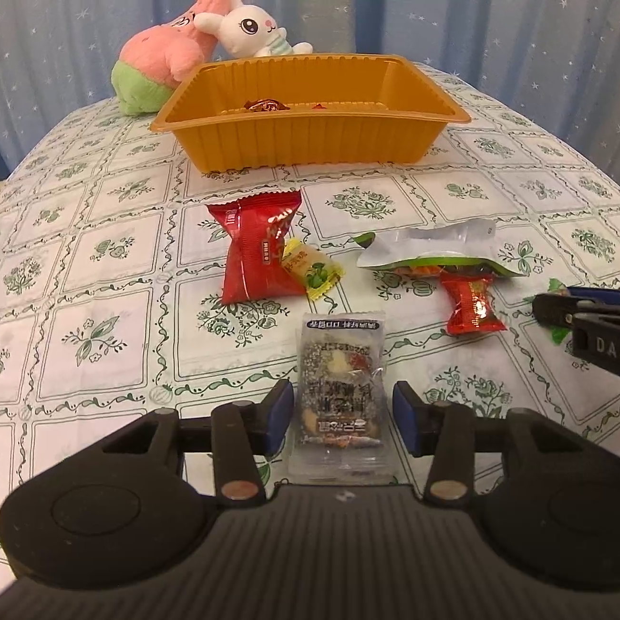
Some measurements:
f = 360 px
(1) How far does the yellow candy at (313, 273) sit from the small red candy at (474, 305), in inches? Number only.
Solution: 3.7
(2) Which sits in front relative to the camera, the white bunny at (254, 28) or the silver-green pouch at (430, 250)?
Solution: silver-green pouch
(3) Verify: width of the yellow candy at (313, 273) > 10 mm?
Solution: yes
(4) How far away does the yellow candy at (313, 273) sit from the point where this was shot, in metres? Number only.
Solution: 0.207
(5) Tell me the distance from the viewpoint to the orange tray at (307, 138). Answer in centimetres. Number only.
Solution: 27.3
